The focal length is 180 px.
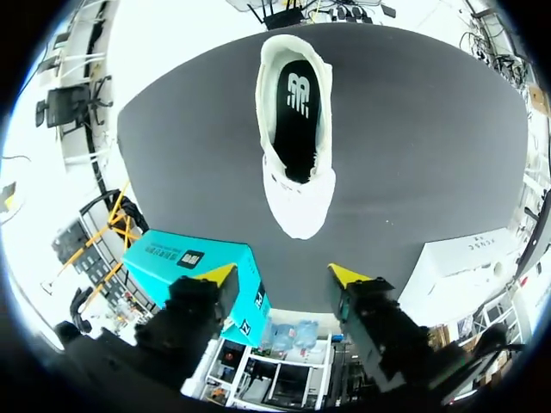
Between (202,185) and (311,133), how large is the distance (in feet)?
0.82

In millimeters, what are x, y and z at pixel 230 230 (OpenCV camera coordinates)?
(-111, 63, 397)

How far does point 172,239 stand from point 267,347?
2526 mm

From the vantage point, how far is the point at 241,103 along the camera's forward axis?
0.26 meters

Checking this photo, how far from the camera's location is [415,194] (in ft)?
0.85

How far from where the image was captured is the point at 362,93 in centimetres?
21.2

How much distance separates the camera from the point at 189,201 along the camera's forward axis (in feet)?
1.27

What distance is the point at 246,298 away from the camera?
14.35 inches

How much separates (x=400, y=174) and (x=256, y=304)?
434mm

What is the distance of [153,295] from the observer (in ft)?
1.56

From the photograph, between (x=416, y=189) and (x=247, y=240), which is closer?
(x=416, y=189)

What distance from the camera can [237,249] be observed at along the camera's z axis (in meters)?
0.39

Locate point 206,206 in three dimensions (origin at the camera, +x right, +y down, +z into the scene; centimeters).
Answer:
(-16.4, 1.0, 38.2)

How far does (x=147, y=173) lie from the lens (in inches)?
15.18

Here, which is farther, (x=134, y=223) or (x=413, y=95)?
(x=134, y=223)

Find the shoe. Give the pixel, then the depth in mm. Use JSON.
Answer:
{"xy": [297, 129], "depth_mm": 221}

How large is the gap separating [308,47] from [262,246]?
1.226ft

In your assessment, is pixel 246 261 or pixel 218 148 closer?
pixel 218 148
